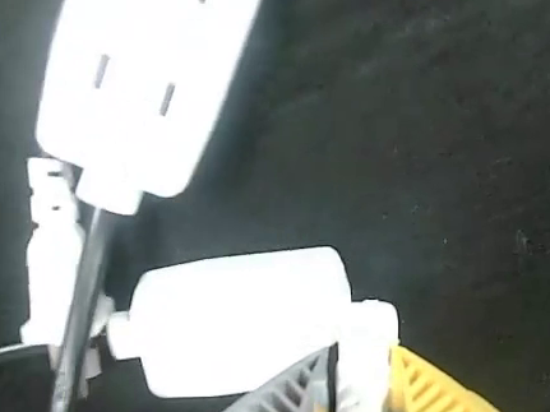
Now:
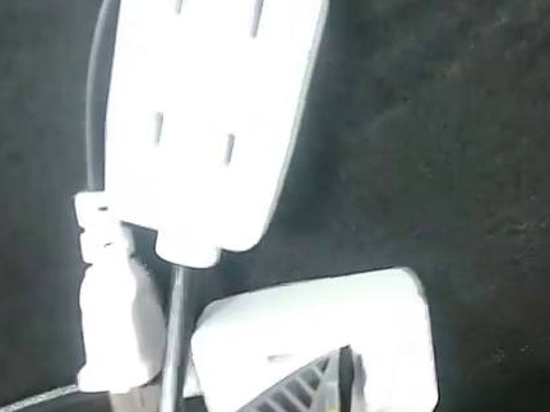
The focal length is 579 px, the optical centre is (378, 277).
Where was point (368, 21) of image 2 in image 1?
[295, 14]
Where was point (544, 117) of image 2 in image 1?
[434, 119]
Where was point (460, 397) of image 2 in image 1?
hidden
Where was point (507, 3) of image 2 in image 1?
[411, 19]
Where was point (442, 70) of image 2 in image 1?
[354, 67]
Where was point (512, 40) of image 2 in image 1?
[413, 50]
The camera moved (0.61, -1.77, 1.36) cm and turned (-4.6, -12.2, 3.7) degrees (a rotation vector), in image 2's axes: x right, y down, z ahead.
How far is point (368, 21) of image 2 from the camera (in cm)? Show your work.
Same point in image 1: (295, 14)
Lens distortion: small
Corrected for the turn = (295, 14) rotated by (4.6, 12.2, -3.7) degrees = (399, -39)
Parallax in y = -39 - 21 = -60 px
Pixels from centre = -39 - 277 = -316 px
Depth = (focal length × move down - pixels from centre × move ahead) / parallax = (579 × (-1.77) - (-316) × 1.36) / (-60) = (-1024.83 - (-429.76)) / (-60) = -595.07 / (-60) = 9.9 cm
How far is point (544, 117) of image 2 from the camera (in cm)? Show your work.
Same point in image 1: (434, 119)
Lens distortion: small
Corrected for the turn = (434, 119) rotated by (4.6, 12.2, -3.7) degrees = (553, 52)
Parallax in y = 52 - 117 = -65 px
Pixels from centre = 52 - 277 = -225 px
Depth = (focal length × move down - pixels from centre × move ahead) / parallax = (579 × (-1.77) - (-225) × 1.36) / (-65) = (-1024.83 - (-306)) / (-65) = -718.83 / (-65) = 11.1 cm
